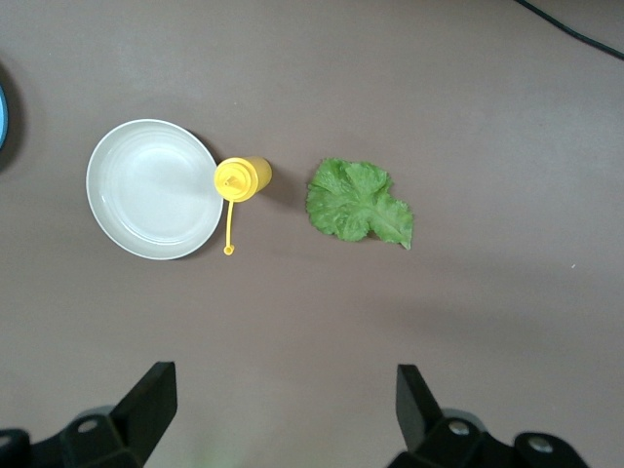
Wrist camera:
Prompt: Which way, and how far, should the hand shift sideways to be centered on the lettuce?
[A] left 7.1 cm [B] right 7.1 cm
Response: [B] right 7.1 cm

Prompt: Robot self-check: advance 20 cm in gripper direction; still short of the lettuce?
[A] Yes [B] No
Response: [A] Yes

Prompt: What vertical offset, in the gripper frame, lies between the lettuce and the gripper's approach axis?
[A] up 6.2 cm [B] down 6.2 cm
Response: [A] up 6.2 cm

